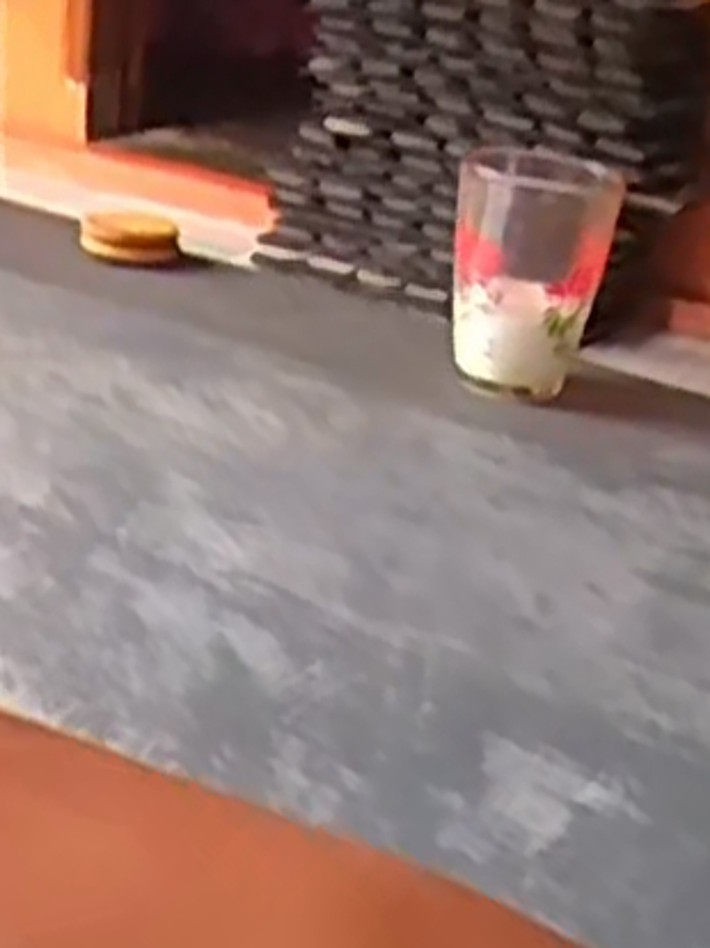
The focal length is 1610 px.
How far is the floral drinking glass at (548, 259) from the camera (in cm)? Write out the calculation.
Endpoints: (537, 150), (537, 401)
Actual span ≈ 10.8 cm
Span in pixels = 401 − 150 = 251 px
Depth = focal length × actual span / span in pixels = 1610 × 10.8 / 251 = 69.3 cm
